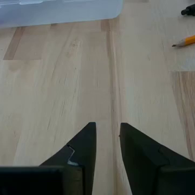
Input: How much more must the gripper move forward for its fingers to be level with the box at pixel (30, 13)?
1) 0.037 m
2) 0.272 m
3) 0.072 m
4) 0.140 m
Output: 4) 0.140 m
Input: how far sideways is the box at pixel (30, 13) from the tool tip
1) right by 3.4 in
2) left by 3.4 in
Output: 2) left by 3.4 in
